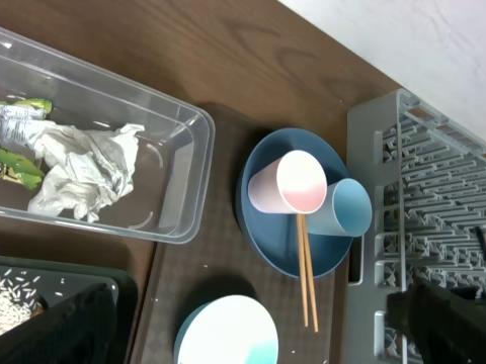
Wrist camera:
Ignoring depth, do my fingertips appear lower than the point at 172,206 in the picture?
yes

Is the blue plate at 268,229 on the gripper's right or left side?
right

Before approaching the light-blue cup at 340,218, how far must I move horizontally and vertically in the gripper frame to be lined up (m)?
right by 0.112, down by 0.170

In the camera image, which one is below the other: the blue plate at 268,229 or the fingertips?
the fingertips

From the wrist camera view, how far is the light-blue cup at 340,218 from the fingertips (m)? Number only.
0.373

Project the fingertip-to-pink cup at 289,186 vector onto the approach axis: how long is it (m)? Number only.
0.279

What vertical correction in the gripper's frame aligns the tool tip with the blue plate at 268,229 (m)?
down by 0.185

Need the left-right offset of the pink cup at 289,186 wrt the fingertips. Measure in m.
right by 0.036

